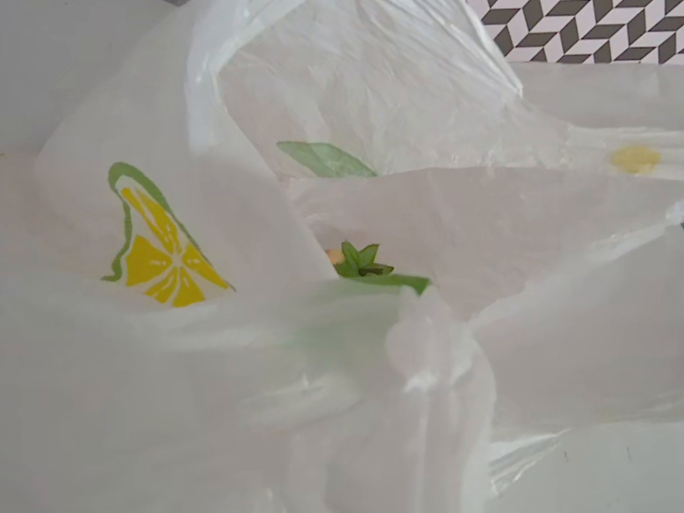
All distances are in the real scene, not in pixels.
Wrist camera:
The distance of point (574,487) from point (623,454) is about 0.092 meters.
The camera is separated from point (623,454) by 0.592 meters.
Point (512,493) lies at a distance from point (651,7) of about 0.436 meters.
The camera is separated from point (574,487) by 0.538 meters.
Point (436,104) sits 0.169 meters from the camera.
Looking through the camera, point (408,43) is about 0.162 meters away.
